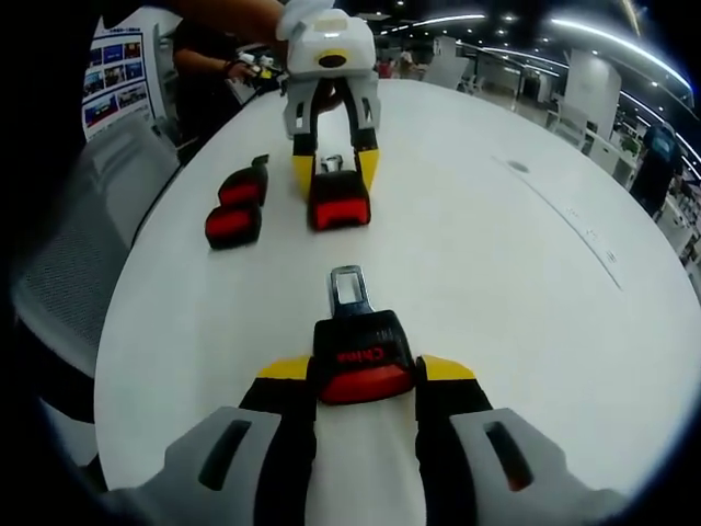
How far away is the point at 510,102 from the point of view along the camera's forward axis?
2864 millimetres

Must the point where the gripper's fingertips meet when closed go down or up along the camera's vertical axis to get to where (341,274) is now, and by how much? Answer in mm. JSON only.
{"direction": "up", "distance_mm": 51}

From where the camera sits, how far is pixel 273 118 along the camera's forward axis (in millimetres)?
566

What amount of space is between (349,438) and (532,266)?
0.206m

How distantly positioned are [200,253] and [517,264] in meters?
0.303

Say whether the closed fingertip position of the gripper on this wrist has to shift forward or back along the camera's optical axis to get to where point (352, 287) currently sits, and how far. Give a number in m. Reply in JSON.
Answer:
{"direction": "forward", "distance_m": 0.036}

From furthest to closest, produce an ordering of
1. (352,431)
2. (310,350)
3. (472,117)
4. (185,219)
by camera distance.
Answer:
(472,117)
(185,219)
(310,350)
(352,431)

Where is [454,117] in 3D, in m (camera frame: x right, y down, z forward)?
(0.255, -0.372, 0.489)

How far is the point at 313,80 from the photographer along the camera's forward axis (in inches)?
6.78

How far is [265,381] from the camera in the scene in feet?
0.261

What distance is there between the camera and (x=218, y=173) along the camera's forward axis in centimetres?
32.4

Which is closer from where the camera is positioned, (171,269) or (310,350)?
(310,350)

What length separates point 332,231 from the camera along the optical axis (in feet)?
0.680

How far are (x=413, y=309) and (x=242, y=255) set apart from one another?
15.0cm

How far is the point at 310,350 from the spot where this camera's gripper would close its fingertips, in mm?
34

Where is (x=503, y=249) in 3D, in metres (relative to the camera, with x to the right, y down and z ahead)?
(0.138, -0.010, 0.188)

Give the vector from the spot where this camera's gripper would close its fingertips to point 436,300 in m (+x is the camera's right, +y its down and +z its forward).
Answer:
(0.052, -0.033, 0.030)

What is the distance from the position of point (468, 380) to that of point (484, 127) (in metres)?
0.605

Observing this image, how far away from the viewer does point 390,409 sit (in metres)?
0.108

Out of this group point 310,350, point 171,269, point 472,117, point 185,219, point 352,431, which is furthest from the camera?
point 472,117

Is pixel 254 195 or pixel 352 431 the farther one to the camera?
pixel 254 195

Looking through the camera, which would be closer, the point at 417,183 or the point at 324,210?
the point at 324,210

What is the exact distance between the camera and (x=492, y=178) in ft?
0.934

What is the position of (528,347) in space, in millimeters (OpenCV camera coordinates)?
(122, 63, 123)

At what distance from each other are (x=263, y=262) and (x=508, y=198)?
296 mm

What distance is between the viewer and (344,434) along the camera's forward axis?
9.9cm

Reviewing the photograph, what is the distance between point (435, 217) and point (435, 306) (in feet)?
0.336
